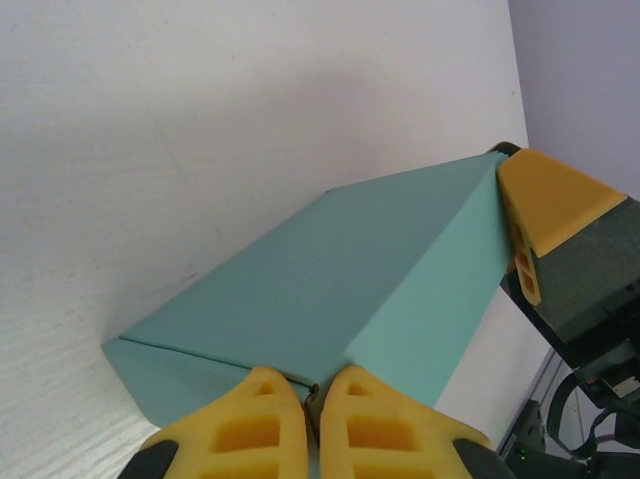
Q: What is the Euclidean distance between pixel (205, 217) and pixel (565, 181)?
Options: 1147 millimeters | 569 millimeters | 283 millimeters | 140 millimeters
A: 140 millimeters
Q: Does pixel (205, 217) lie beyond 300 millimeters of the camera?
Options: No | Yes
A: No
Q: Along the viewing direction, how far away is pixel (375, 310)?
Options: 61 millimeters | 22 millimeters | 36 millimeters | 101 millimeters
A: 101 millimeters
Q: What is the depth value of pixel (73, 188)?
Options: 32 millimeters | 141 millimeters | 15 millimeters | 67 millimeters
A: 141 millimeters
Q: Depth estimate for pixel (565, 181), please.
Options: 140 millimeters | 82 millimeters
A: 140 millimeters
